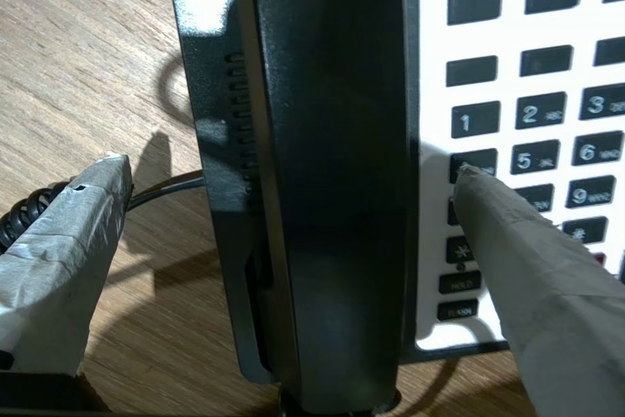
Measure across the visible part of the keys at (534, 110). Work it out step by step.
Real size ≈ 1.5 cm
Edges: (516, 113), (563, 107)
Size in the image = √((563 - 516)² + (113 - 107)²) = 47 px
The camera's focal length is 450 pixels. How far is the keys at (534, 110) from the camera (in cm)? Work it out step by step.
Depth = focal length · real size / size in the image = 450 · 1.5 / 47 = 14.4 cm
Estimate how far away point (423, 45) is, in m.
0.138
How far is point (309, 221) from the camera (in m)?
0.121
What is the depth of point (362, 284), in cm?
12.9
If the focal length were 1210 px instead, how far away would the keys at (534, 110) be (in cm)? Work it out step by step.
Depth = focal length · real size / size in the image = 1210 · 1.5 / 47 = 38.6 cm
